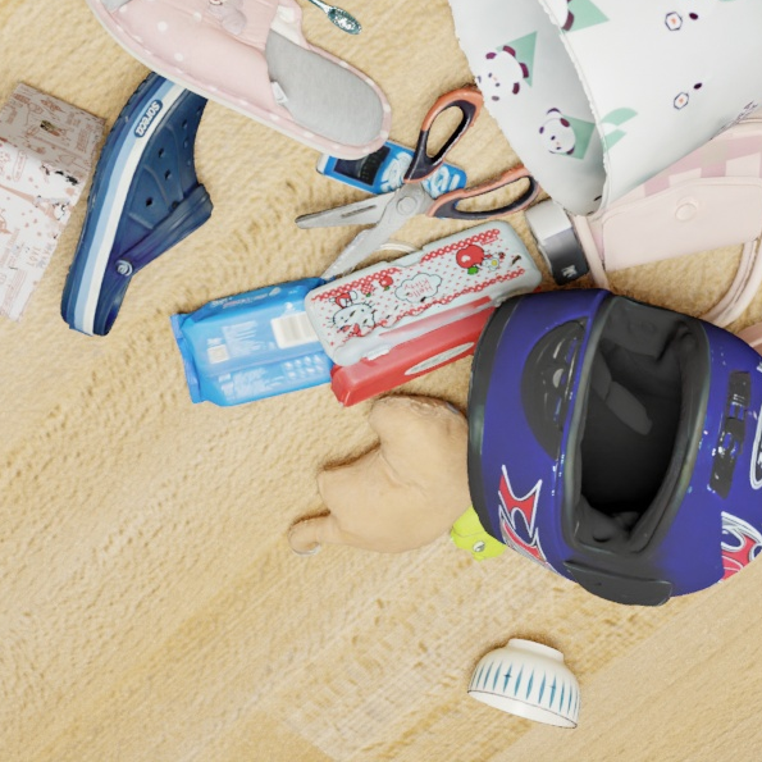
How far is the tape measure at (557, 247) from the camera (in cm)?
102.0
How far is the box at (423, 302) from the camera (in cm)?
102.8
